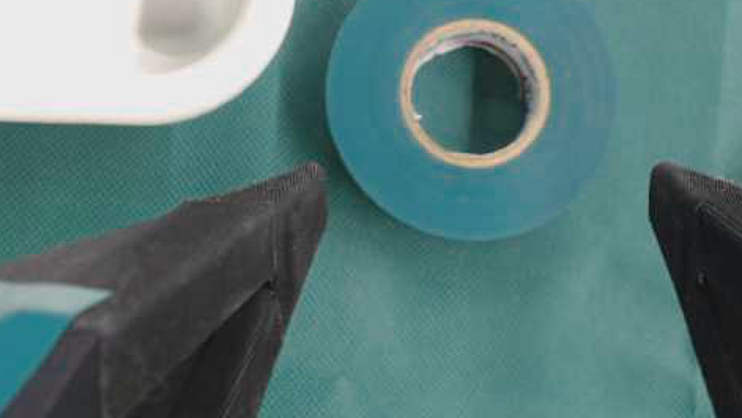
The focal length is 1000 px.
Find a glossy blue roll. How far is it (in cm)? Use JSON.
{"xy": [454, 201], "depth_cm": 24.4}
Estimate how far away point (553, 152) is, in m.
0.247
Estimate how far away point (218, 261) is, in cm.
12.2
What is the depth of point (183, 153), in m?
0.254
